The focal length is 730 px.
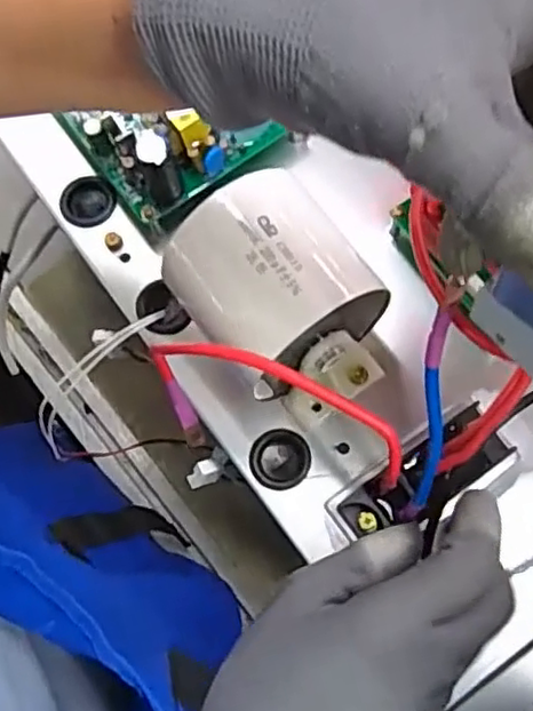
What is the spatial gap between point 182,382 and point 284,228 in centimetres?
10.1

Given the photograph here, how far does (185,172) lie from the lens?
0.383m

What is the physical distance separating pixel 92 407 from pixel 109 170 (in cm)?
29.4

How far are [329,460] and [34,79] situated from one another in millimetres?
205

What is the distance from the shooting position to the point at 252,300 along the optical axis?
11.93 inches

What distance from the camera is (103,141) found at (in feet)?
1.260

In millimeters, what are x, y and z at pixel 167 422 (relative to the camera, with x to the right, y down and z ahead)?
(-83, 60, 629)

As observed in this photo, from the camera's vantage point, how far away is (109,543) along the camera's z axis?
1.485 ft

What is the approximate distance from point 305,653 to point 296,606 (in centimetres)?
2.3

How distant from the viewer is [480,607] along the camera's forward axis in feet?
0.848

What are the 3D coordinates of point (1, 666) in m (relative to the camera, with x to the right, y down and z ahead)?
(-0.092, 0.110, 0.253)

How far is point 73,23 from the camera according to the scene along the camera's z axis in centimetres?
21.7

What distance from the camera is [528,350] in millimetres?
207

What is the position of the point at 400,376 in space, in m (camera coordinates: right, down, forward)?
(0.068, 0.011, 0.356)

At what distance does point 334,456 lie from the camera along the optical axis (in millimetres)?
353

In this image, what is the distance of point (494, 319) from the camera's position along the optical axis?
21.3cm

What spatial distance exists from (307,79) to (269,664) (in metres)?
0.200
